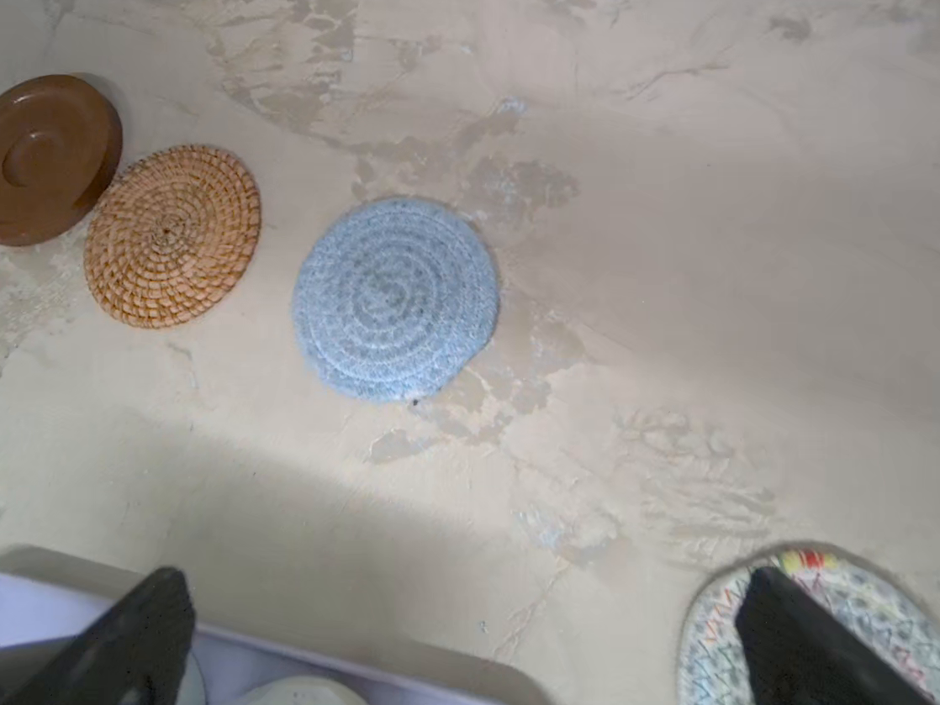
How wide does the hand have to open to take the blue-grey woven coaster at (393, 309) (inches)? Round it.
4
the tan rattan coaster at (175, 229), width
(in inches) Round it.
4
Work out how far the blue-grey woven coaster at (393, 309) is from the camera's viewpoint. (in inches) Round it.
12
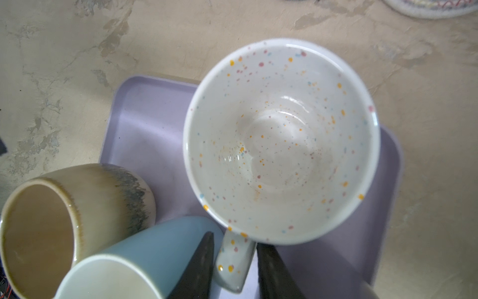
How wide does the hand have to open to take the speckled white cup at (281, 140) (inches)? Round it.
3
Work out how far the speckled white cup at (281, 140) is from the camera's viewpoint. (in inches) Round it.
5
